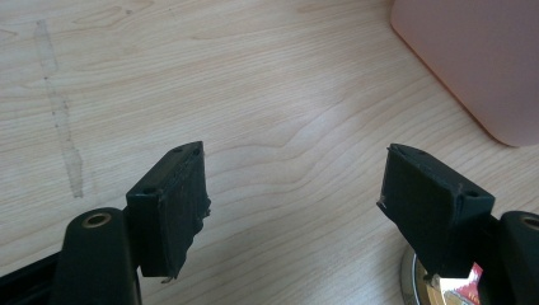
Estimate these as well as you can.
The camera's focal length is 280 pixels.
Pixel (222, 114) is 0.0 cm above the table.
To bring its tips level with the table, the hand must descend 5.4 cm.
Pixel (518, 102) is 3.1 cm above the table.
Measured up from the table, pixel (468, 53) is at 3.1 cm.
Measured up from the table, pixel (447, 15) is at 4.0 cm.
